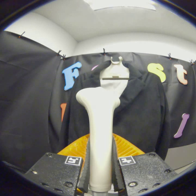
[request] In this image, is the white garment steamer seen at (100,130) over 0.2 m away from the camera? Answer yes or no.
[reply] no
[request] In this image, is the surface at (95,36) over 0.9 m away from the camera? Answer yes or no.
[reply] yes
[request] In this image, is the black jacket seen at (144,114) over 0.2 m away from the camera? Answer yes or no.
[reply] yes
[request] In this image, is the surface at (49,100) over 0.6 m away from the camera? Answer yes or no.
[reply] yes
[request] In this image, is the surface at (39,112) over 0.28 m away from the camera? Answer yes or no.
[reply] yes
